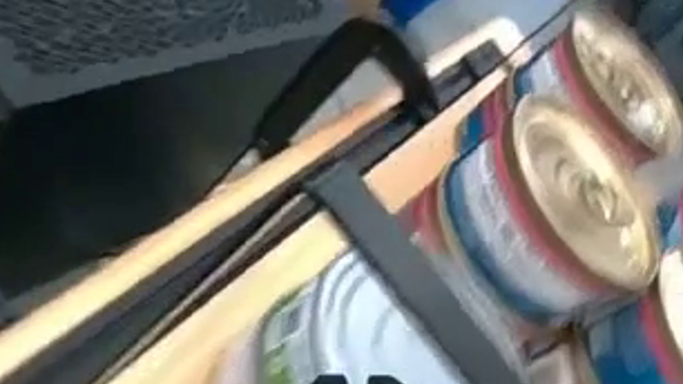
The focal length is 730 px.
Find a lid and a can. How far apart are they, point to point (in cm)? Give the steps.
Lid: at (597, 208), depth ≈ 28.2 cm
Can: at (545, 208), depth ≈ 26.0 cm
Difference across the image ≈ 2.8 cm
Depth difference = 28.2 - 26.0 = 2.2 cm
Total distance = √(difference across the image² + depth difference²) = √(2.8² + 2.2²) = 3.6 cm
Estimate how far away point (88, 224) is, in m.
0.963
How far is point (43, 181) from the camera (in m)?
0.789
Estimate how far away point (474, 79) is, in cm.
49.1
